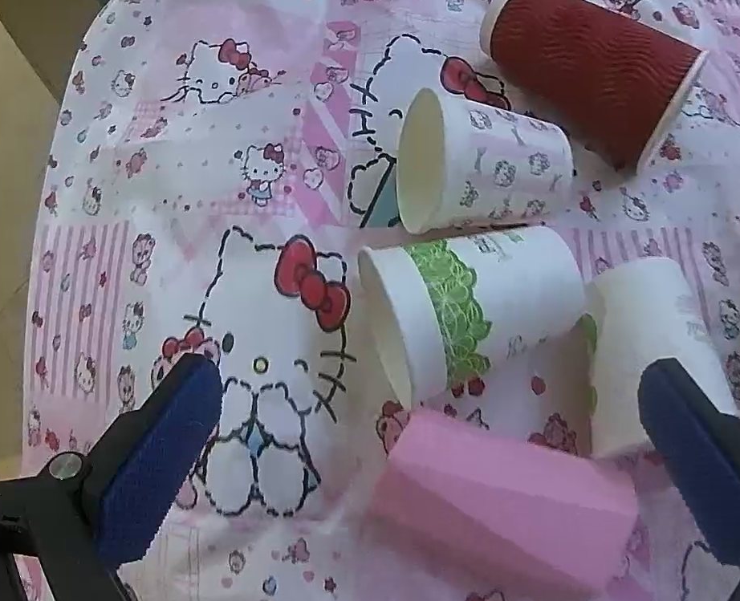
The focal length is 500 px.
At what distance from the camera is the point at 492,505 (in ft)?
0.542

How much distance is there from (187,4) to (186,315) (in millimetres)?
212

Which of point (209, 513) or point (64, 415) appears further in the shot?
point (64, 415)

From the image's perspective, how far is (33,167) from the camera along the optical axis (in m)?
0.885

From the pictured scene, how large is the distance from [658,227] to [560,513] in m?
0.184

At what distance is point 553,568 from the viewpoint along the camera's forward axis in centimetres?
15.2

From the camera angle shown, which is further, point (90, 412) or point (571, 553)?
point (90, 412)

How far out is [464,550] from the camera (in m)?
0.168

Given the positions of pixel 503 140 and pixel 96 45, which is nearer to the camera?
pixel 503 140

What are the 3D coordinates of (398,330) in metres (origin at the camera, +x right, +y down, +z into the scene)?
(0.010, 0.011, 0.177)

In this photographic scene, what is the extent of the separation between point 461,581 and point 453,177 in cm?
18.4

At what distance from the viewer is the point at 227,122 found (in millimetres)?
265

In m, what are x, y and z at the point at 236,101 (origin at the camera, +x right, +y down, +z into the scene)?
(-0.082, -0.115, 0.270)

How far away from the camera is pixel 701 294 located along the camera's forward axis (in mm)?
239

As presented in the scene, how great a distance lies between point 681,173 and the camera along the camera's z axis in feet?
0.867

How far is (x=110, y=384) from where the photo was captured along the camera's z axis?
23.5 cm

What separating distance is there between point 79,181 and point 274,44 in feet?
0.520
